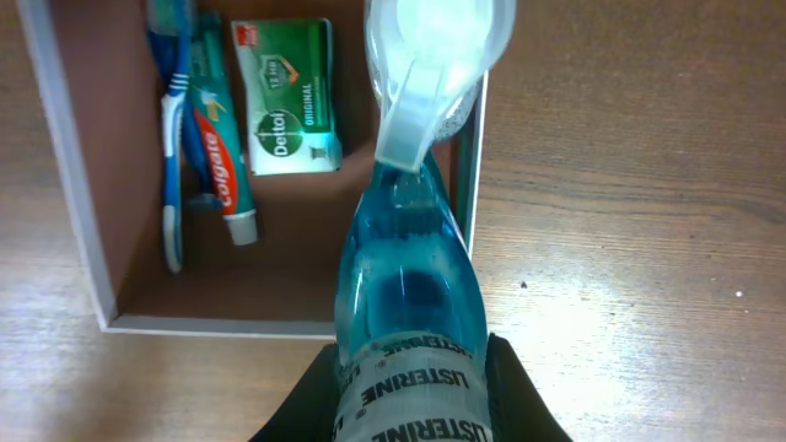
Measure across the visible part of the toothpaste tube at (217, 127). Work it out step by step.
True size: about 13.7 cm
Opposite edges: (199, 29), (239, 245)
Size in pixels = sqrt((239 - 199)^2 + (245 - 29)^2) = 220 px
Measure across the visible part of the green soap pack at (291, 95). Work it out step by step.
True size: about 4.8 cm
Opposite edges: (247, 99), (329, 92)
Size in pixels = sqrt((329 - 247)^2 + (99 - 92)^2) = 82 px
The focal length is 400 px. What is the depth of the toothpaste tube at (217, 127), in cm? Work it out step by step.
Distance = focal length * true size / size in pixels = 400 * 13.7 / 220 = 24.9 cm
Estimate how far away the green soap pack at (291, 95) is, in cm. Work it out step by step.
Distance = focal length * true size / size in pixels = 400 * 4.8 / 82 = 23.4 cm
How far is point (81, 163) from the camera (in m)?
0.189
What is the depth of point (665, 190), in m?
0.282
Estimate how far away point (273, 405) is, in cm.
34.1
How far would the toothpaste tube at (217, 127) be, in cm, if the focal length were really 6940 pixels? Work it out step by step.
Distance = focal length * true size / size in pixels = 6940 * 13.7 / 220 = 432.2 cm
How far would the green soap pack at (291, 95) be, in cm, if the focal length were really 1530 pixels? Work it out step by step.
Distance = focal length * true size / size in pixels = 1530 * 4.8 / 82 = 89.6 cm
